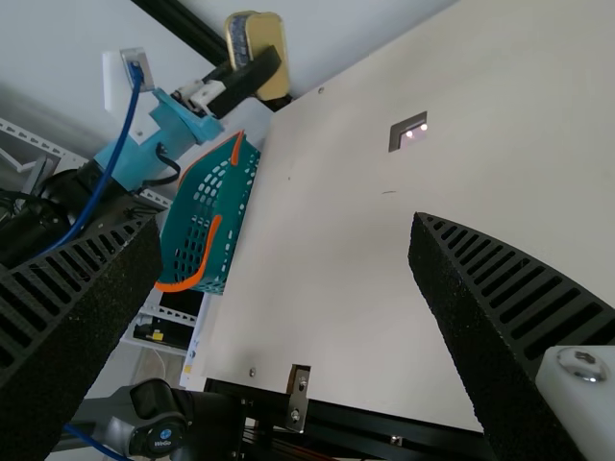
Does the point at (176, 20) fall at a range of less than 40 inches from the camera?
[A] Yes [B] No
[A]
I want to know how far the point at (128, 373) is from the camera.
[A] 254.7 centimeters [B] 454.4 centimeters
[A]
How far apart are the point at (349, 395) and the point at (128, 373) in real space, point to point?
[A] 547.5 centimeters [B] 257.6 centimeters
[B]
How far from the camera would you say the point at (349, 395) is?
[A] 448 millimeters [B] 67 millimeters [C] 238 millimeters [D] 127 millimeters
[A]
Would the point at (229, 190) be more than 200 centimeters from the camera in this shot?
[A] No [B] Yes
[A]
